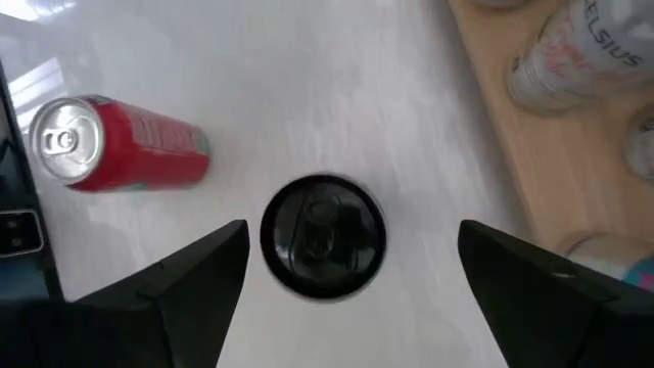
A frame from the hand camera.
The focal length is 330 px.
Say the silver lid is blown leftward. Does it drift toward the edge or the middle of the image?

the edge

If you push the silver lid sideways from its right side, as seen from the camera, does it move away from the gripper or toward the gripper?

away from the gripper

